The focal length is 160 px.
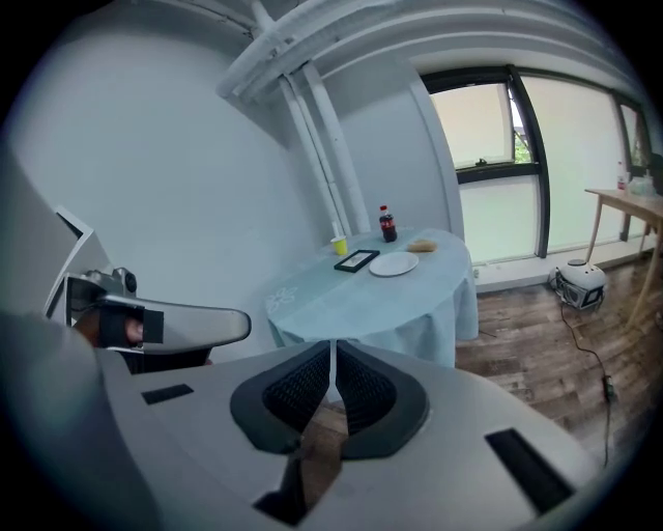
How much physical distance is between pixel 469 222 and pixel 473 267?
0.409 meters

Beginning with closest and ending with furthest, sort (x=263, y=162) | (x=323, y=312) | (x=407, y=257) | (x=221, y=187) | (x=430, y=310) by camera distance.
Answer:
(x=430, y=310) → (x=323, y=312) → (x=407, y=257) → (x=221, y=187) → (x=263, y=162)

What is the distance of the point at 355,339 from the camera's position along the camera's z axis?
279mm

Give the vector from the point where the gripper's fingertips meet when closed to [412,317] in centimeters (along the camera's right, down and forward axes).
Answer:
(15.7, 4.5, 15.9)

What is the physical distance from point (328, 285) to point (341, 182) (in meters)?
0.730

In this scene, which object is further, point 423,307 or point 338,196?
point 338,196

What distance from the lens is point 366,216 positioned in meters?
0.966

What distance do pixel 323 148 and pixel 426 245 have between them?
34.20 inches

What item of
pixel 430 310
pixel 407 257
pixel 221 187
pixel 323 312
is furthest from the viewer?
pixel 221 187

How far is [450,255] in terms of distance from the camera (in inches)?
15.73

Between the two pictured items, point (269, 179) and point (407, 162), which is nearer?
point (407, 162)

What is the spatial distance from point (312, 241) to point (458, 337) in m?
1.149

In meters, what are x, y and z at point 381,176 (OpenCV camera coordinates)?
(0.337, -0.606, 0.963)

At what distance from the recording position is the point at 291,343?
0.384 m

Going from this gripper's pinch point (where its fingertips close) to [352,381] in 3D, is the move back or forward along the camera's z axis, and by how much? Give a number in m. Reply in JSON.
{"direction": "back", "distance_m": 0.024}

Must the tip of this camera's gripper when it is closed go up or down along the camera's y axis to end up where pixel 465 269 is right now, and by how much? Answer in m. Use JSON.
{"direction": "up", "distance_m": 0.043}

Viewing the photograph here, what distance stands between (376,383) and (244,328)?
3.71 inches

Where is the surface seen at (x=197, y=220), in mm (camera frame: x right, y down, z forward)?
(-614, -204, 567)

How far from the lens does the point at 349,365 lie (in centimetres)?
8.7

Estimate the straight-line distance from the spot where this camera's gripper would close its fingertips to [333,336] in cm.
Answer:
21.2

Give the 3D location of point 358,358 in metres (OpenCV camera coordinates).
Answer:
(0.015, 0.053, 0.081)

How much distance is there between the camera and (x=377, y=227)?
1.113 m

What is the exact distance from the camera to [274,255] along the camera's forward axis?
3.079 feet

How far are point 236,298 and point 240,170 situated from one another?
73.3 centimetres

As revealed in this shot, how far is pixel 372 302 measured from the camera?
352 millimetres

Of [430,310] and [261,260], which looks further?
[261,260]

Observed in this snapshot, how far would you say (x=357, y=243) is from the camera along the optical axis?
82.2 centimetres
